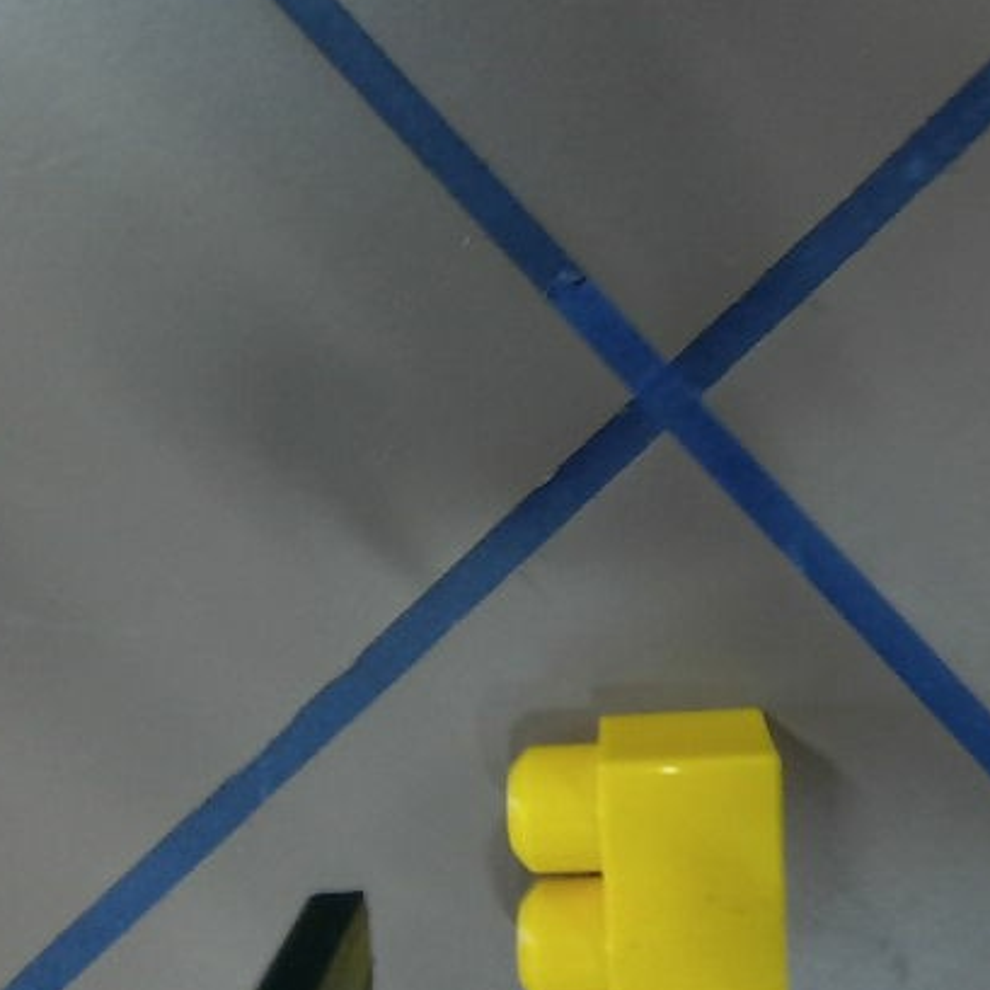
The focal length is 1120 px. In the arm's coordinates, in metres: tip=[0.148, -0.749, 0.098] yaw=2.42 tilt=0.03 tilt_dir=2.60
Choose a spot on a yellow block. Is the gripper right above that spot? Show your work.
Yellow block: at (659, 925)
Going straight down, the gripper lands at: (684, 744)
Error right in the picture ≈ -0.006 m
Error up in the picture ≈ -0.037 m
Picture right, in the arm's axes = (cos(yaw), sin(yaw)) = (cos(2.42), sin(2.42)) = (-0.751, 0.661)
Picture up, in the arm's axes = (-sin(yaw), cos(yaw)) = (-0.661, -0.751)
Move = error right * picture right + error up * picture up = -0.006 * (-0.751, 0.661) + (-0.037) * (-0.661, -0.751) = (0.029, 0.024) m
Target = tip + move = (0.148, -0.749) + (0.029, 0.024) = (0.177, -0.725) m
Distance to move = sqrt(0.029^2 + 0.024^2) = 0.038 m
Lined up (within 0.02 m)? 0.038 >= 0.02, so no
